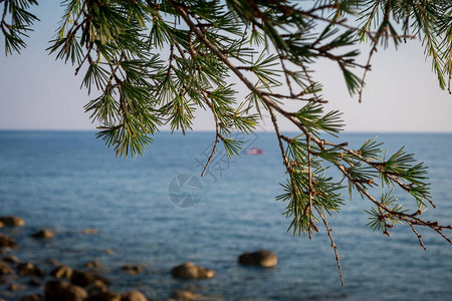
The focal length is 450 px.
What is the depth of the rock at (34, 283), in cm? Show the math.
Edge pixels: (27, 281), (40, 284)
Real size ≈ 31.0 cm
Size in pixels = √((40 − 27)² + (284 − 281)²) = 13 px
Distance = focal length × real size / size in pixels = 450 × 31.0 / 13 = 1073.1 cm
